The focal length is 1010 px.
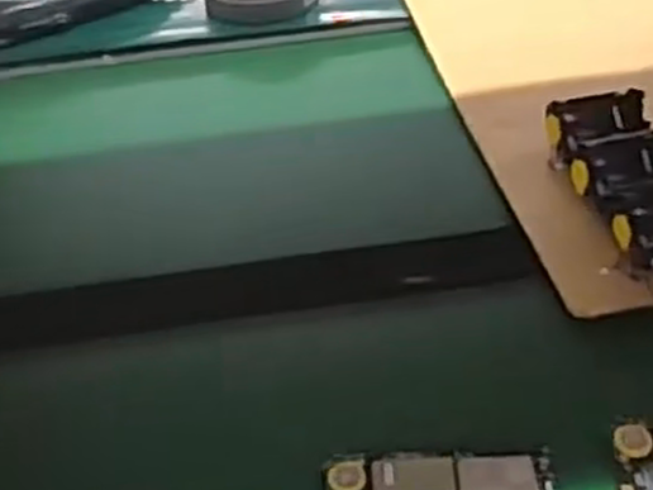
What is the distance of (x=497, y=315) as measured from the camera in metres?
0.68

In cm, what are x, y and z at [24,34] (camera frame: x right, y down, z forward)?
(-29.6, -20.6, 97.4)

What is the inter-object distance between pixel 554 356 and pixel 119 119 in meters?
0.53

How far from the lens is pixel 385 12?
0.97m

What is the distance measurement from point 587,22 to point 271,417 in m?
0.48

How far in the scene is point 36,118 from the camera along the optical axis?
1016mm

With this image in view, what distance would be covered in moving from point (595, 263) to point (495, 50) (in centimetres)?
29.0

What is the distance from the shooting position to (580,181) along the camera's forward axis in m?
0.72

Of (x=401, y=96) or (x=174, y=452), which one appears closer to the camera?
(x=174, y=452)

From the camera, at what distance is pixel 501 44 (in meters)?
0.90

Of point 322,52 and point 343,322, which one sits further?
point 322,52

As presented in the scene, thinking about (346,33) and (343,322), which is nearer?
(343,322)

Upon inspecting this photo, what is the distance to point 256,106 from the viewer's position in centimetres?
99.2

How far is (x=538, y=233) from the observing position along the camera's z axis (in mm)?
699

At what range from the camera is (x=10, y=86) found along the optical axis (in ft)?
3.29

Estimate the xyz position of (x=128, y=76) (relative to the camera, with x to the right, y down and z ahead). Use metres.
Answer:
(-0.198, -0.169, 0.999)

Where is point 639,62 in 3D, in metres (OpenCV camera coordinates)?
(0.264, -0.154, 0.850)

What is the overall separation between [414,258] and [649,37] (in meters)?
0.34

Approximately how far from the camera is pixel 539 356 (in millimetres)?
667

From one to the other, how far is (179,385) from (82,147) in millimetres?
406

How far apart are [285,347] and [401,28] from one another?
386mm
